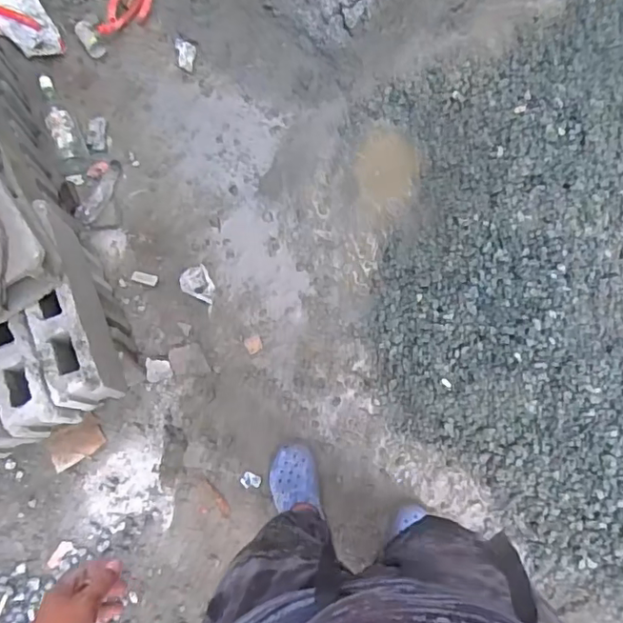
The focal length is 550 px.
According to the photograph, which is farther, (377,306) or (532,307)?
(377,306)

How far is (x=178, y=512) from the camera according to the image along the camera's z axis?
1.292 meters

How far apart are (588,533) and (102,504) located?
1142mm

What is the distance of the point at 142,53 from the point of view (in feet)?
4.879

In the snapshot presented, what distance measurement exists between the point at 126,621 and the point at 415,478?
749mm

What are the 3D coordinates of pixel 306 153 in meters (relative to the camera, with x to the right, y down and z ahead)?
(-0.014, -0.421, 1.495)

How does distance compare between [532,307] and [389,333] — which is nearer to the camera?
[532,307]

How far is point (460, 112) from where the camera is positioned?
1451mm

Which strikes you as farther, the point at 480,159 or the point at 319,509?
the point at 480,159

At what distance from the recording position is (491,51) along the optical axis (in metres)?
1.507

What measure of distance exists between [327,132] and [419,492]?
3.181ft

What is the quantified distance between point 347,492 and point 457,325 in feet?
1.590

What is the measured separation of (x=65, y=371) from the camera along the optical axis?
98.9 centimetres

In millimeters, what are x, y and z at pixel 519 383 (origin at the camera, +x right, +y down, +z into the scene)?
(473, 165, 1247)

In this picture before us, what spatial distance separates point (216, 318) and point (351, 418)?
429 mm

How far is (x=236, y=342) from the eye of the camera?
140.4 cm

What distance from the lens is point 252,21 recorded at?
148.7cm

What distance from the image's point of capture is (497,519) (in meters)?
1.316

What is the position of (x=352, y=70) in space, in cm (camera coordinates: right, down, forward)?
(10.7, -62.5, 145.8)

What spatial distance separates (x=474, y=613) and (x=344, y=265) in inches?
45.18

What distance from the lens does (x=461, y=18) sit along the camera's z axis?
58.98 inches
